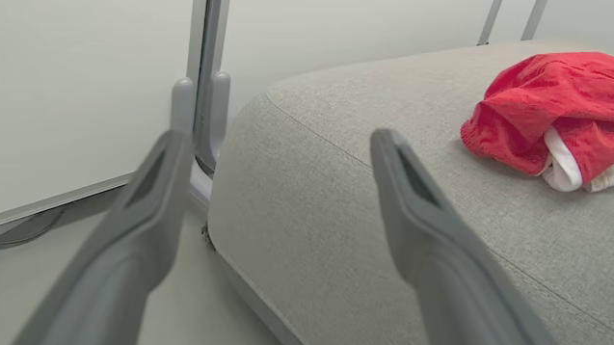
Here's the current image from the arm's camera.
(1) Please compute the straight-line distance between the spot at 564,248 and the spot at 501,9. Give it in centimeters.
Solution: 141.3
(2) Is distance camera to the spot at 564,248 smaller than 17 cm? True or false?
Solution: false
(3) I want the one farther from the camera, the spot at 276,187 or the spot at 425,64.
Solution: spot at 425,64
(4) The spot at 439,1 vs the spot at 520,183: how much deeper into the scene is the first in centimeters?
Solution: 82.8
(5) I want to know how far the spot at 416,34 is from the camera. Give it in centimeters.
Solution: 126.0
